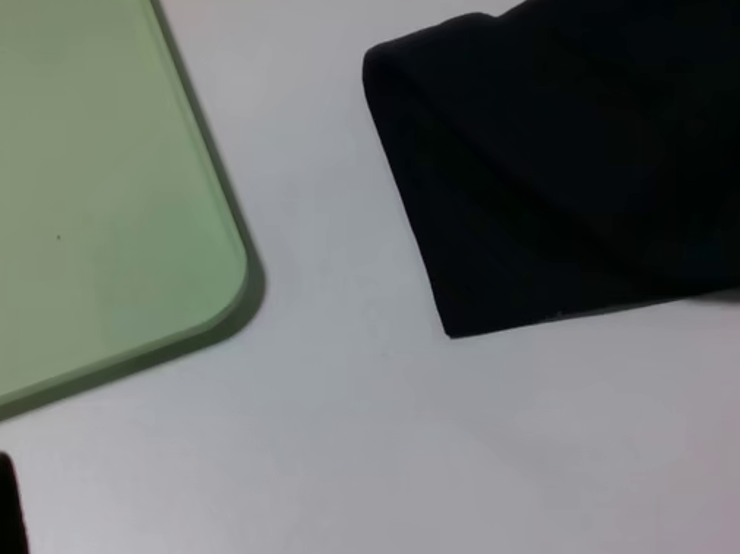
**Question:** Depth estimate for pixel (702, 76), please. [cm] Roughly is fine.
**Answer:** 45cm

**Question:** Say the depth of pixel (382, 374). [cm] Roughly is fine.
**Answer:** 40cm

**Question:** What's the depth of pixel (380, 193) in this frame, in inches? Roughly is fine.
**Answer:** 18in

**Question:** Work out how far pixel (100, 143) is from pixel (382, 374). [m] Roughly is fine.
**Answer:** 0.21m

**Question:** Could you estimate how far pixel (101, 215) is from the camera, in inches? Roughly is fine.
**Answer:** 18in

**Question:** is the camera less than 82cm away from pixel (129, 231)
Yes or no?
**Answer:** yes

